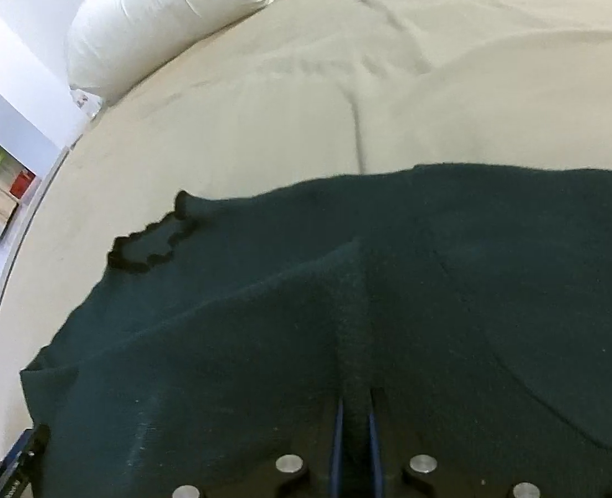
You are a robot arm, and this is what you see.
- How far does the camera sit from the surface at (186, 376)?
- 17.5 centimetres
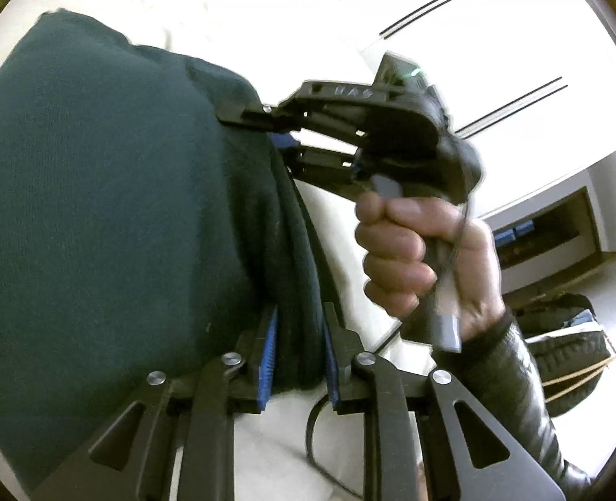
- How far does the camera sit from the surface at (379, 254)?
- 14.6 centimetres
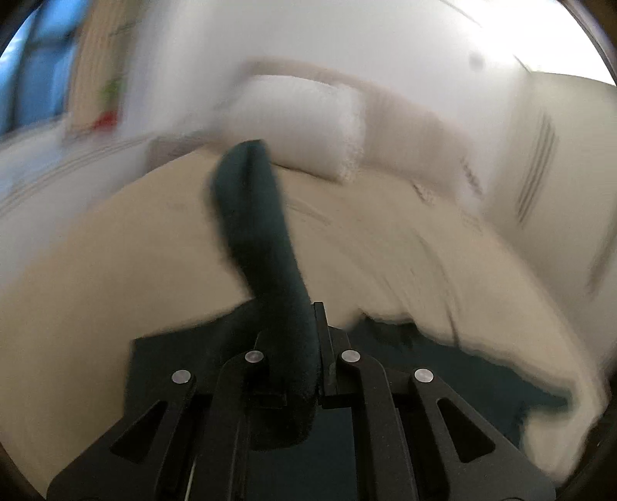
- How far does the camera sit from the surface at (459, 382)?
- 25.2 centimetres
